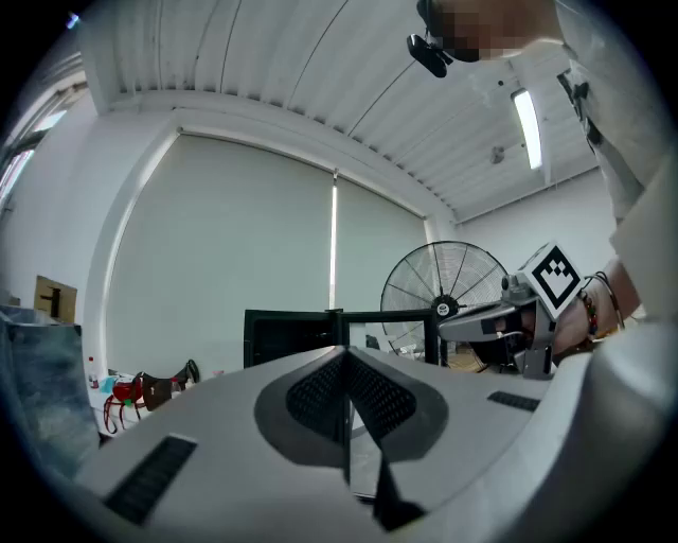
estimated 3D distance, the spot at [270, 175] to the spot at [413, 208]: 208 cm.
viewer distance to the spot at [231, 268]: 101 cm.
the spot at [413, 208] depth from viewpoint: 233 cm.
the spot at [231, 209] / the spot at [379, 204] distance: 171 cm.
